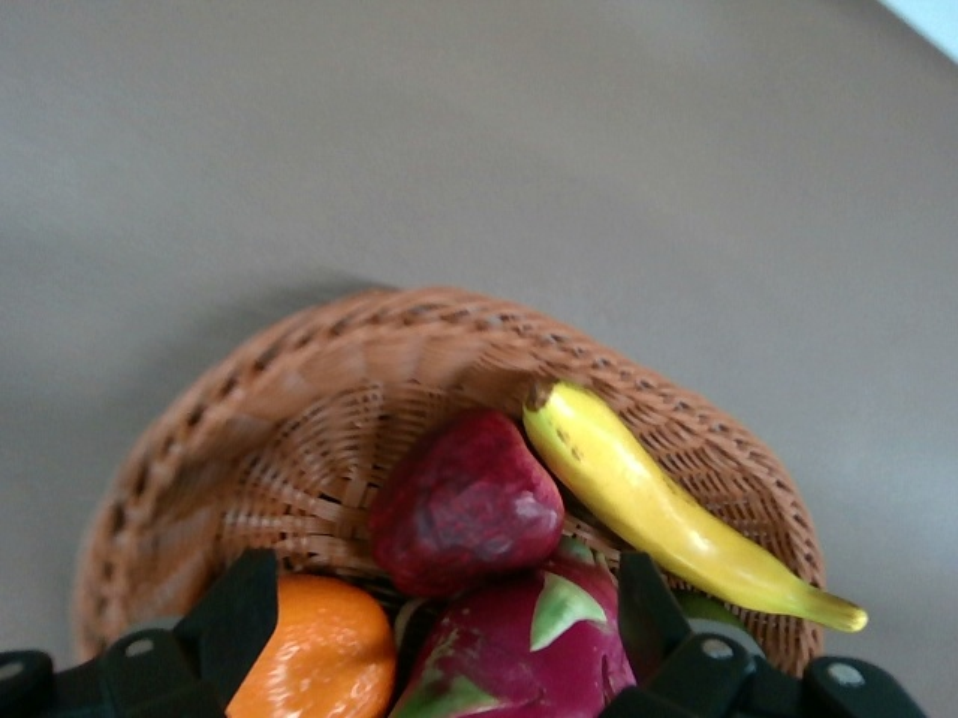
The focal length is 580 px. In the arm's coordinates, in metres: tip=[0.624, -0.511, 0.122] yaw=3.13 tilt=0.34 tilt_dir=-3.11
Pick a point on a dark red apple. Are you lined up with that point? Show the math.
Dark red apple: pixel (464, 501)
Going straight down, the gripper lands at: (402, 517)
Gap right in the picture ≈ 0.022 m
Gap up in the picture ≈ 0.007 m
Picture right, in the arm's axes = (cos(yaw), sin(yaw)) = (cos(3.13), sin(3.13)) = (-1.000, 0.012)
Picture up, in the arm's axes = (-sin(yaw), cos(yaw)) = (-0.012, -1.000)
Move = gap right × picture right + gap up × picture up = 0.022 × (-1.000, 0.012) + 0.007 × (-0.012, -1.000) = (-0.022, -0.007) m
Target = tip + move = (0.624, -0.511) + (-0.022, -0.007) = (0.602, -0.518) m
Length of the move = √((-0.022)² + (-0.007)²) = 0.023 m
Lined up (within 0.02 m)? 0.023 ≥ 0.02, so no
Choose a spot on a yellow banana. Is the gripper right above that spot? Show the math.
Yellow banana: pixel (659, 509)
Going straight down, the gripper lands at: (402, 517)
Gap right in the picture ≈ 0.114 m
Gap up in the picture ≈ -0.010 m
Picture right, in the arm's axes = (cos(yaw), sin(yaw)) = (cos(3.13), sin(3.13)) = (-1.000, 0.012)
Picture up, in the arm's axes = (-sin(yaw), cos(yaw)) = (-0.012, -1.000)
Move = gap right × picture right + gap up × picture up = 0.114 × (-1.000, 0.012) + (-0.010) × (-0.012, -1.000) = (-0.114, 0.011) m
Target = tip + move = (0.624, -0.511) + (-0.114, 0.011) = (0.510, -0.500) m
Length of the move = √((-0.114)² + 0.011²) = 0.115 m
Lined up (within 0.02 m)? 0.115 ≥ 0.02, so no
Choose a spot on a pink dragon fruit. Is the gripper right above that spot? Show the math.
Pink dragon fruit: pixel (524, 643)
Going straight down, the gripper lands at: (402, 517)
Gap right in the picture ≈ 0.036 m
Gap up in the picture ≈ -0.041 m
Picture right, in the arm's axes = (cos(yaw), sin(yaw)) = (cos(3.13), sin(3.13)) = (-1.000, 0.012)
Picture up, in the arm's axes = (-sin(yaw), cos(yaw)) = (-0.012, -1.000)
Move = gap right × picture right + gap up × picture up = 0.036 × (-1.000, 0.012) + (-0.041) × (-0.012, -1.000) = (-0.036, 0.041) m
Target = tip + move = (0.624, -0.511) + (-0.036, 0.041) = (0.588, -0.470) m
Length of the move = √((-0.036)² + 0.041²) = 0.055 m
Lined up (within 0.02 m)? 0.055 ≥ 0.02, so no
